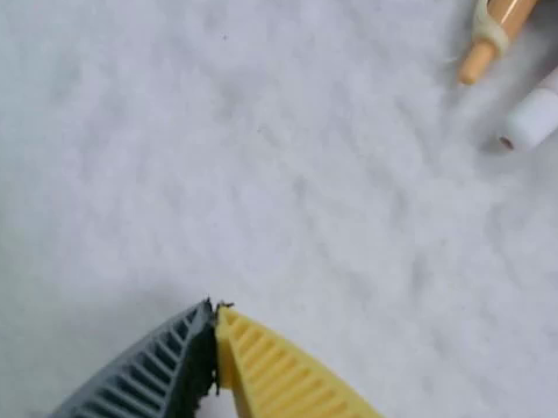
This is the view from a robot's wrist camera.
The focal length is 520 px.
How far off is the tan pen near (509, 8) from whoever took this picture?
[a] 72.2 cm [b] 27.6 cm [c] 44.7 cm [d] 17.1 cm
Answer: d
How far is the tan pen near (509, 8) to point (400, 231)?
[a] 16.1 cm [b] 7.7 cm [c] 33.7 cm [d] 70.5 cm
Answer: b
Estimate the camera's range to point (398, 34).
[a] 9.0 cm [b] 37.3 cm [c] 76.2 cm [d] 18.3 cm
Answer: d
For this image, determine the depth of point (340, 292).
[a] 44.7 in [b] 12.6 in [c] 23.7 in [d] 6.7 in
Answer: d
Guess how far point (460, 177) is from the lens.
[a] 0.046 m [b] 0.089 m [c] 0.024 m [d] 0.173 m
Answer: d
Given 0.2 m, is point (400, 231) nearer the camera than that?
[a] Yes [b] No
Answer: a
